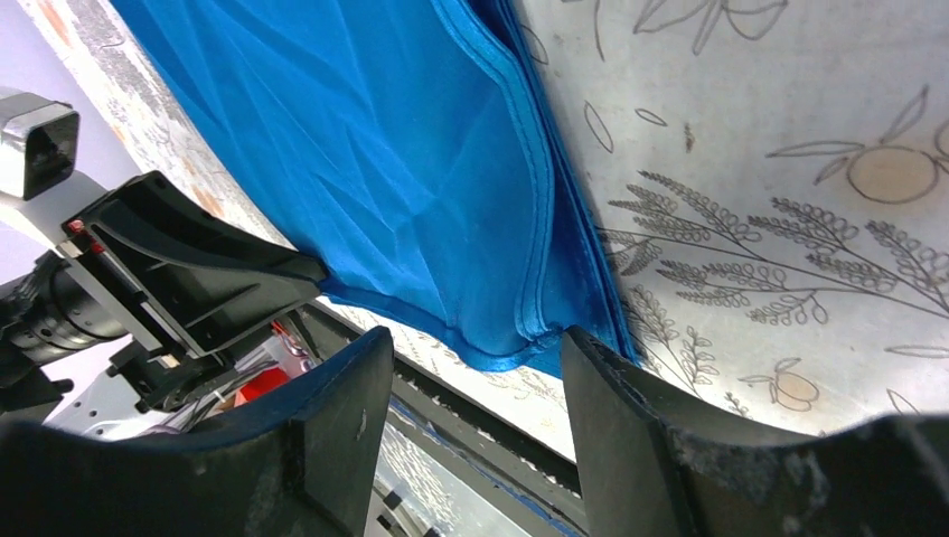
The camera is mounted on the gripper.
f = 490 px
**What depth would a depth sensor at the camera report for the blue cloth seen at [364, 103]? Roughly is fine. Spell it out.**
seventeen centimetres

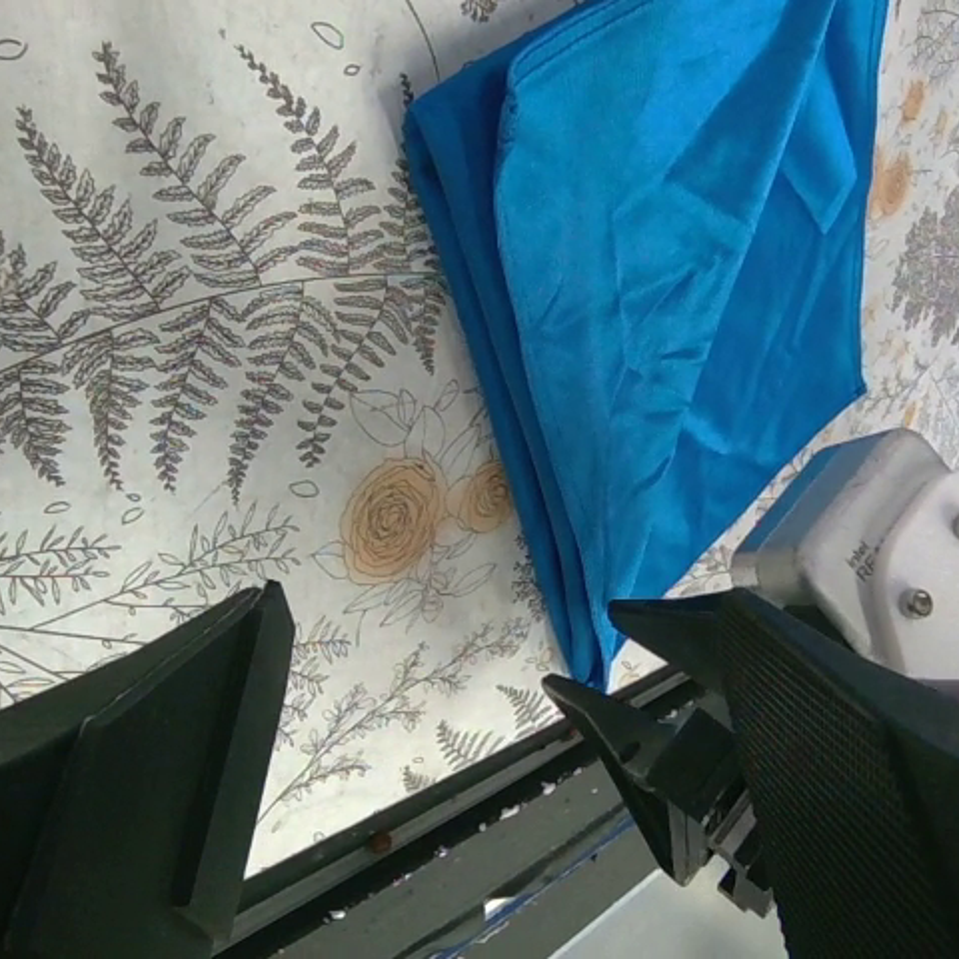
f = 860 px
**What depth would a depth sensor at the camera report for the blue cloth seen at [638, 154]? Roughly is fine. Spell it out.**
twenty-seven centimetres

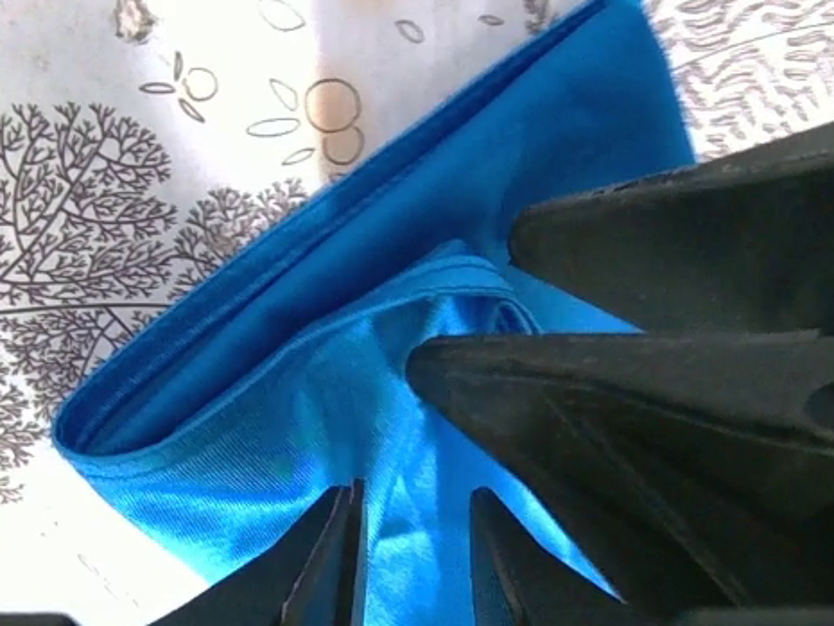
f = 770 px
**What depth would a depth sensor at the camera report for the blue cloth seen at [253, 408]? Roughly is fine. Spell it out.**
fifteen centimetres

